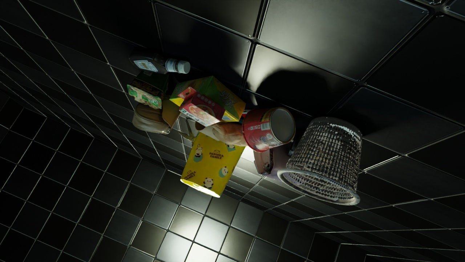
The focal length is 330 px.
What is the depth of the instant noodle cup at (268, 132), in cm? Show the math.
Opposite edges: (242, 129), (295, 129)
True span ~ 16.0 cm
Span in pixels = 295 - 242 = 53 px
Distance from the camera = focal length * true span / span in pixels = 330 * 16.0 / 53 = 99.6 cm
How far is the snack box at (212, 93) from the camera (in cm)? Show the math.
Opposite edges: (176, 85), (244, 109)
True span ~ 23.4 cm
Span in pixels = sqrt((244 - 176)**2 + (109 - 85)**2) = 72 px
Distance from the camera = focal length * true span / span in pixels = 330 * 23.4 / 72 = 107.2 cm
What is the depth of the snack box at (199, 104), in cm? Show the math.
Opposite edges: (178, 95), (221, 121)
True span ~ 14.8 cm
Span in pixels = sqrt((221 - 178)**2 + (121 - 95)**2) = 50 px
Distance from the camera = focal length * true span / span in pixels = 330 * 14.8 / 50 = 97.7 cm
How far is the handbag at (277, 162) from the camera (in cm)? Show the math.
Opposite edges: (253, 151), (293, 151)
True span ~ 13.6 cm
Span in pixels = 293 - 253 = 40 px
Distance from the camera = focal length * true span / span in pixels = 330 * 13.6 / 40 = 112.2 cm
